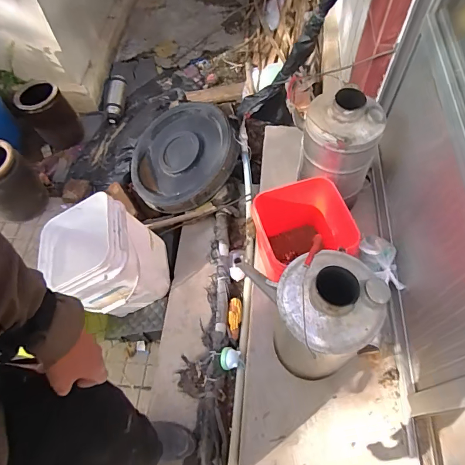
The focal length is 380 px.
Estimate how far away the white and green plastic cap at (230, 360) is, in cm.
120.1
